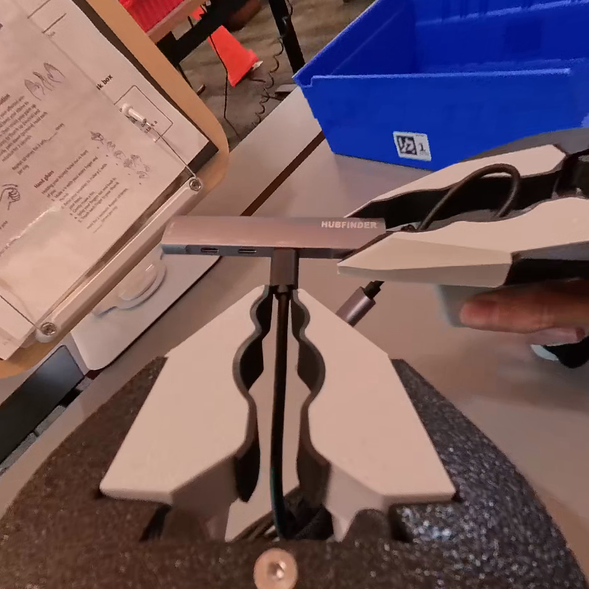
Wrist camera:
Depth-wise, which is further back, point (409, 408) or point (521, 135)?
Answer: point (521, 135)
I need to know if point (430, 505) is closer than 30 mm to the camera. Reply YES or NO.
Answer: NO
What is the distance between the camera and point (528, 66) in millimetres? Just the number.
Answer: 445
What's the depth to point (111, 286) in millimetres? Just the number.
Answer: 335
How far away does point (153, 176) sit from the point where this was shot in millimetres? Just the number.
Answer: 353
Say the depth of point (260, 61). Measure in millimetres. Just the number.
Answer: 3285
